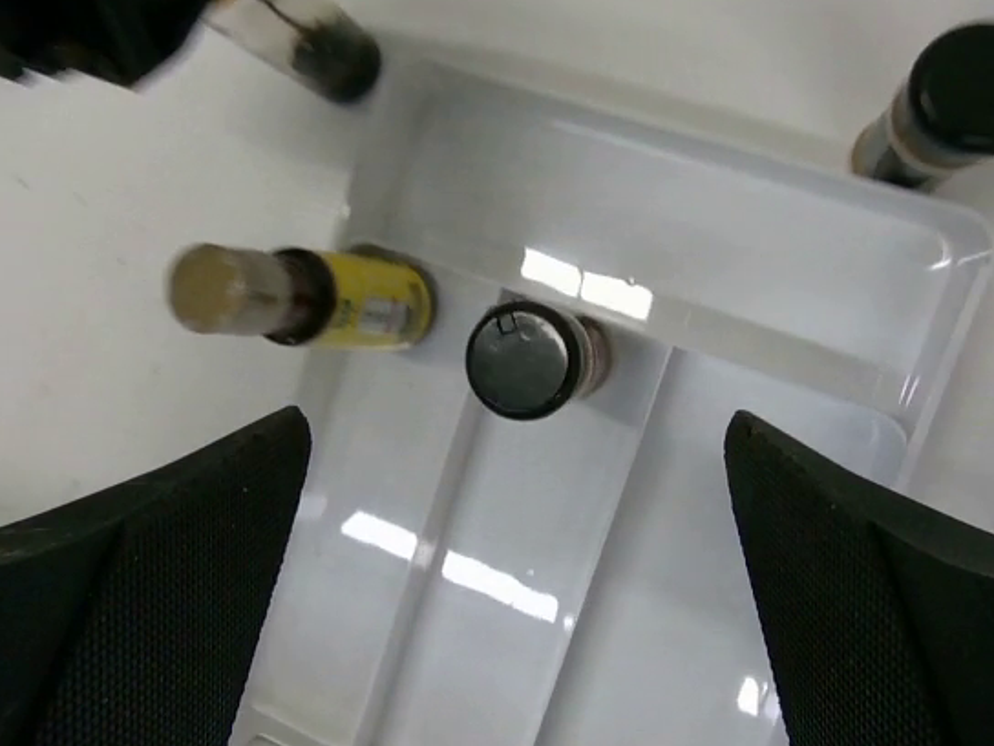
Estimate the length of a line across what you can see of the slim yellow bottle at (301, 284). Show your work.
Real size ≈ 3.4 cm
Opposite edges: (298, 345), (304, 250)
Apparent size = sqrt((304 - 298)^2 + (345 - 250)^2) = 95 px
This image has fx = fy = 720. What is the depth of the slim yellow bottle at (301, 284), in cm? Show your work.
Distance = focal length * real size / apparent size = 720 * 3.4 / 95 = 25.8 cm
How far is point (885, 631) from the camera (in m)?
0.078
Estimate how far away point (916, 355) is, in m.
0.316
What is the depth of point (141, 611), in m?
0.089
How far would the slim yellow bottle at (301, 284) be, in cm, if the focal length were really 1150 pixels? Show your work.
Distance = focal length * real size / apparent size = 1150 * 3.4 / 95 = 41.2 cm
